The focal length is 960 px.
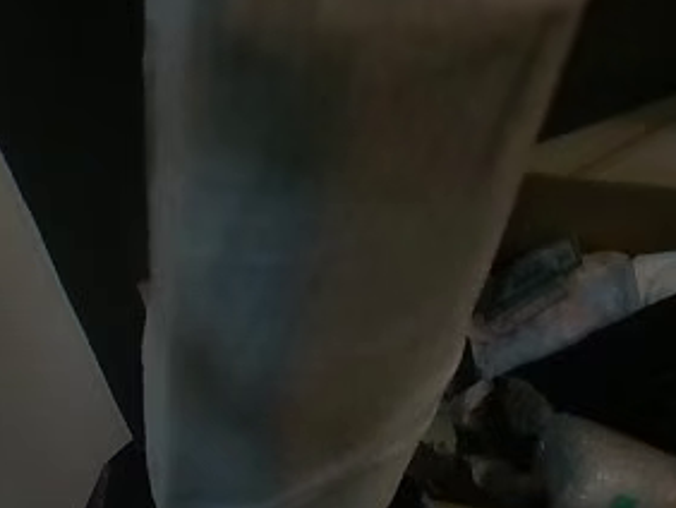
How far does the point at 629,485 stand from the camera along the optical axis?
1.877 feet

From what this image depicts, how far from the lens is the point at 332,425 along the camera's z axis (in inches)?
2.42

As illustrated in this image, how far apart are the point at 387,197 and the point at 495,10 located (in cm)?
1.3

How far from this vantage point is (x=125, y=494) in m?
0.076

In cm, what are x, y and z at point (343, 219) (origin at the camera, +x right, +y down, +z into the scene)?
(0.0, -0.2, 6.2)

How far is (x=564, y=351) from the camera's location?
0.670 meters

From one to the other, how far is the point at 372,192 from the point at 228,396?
0.016 meters

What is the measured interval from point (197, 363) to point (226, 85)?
1.7cm

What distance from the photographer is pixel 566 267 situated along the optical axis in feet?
2.306

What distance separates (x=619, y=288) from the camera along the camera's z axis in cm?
68.3

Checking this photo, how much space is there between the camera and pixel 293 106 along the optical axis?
5.9 centimetres

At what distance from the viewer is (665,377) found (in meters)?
0.624

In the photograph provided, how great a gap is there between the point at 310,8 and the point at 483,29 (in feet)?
0.033

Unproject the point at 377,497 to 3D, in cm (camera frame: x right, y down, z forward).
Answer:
(0.3, 1.8, 7.1)

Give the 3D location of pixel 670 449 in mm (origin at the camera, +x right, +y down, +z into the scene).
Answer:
(204, 122, 620)

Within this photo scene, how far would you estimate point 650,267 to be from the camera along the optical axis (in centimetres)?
68.7
